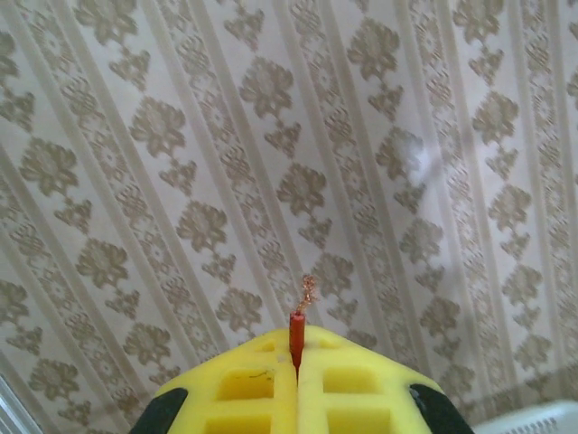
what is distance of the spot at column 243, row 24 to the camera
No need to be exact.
Roughly 0.41 metres from the viewpoint.
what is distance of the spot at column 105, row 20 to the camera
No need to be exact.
Roughly 0.39 metres from the viewpoint.
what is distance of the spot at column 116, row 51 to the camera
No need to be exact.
Roughly 0.40 metres from the viewpoint.
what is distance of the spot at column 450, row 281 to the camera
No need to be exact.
Roughly 0.54 metres from the viewpoint.
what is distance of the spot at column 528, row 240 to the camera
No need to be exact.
Roughly 0.53 metres from the viewpoint.
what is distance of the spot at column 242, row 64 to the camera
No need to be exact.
Roughly 0.42 metres from the viewpoint.
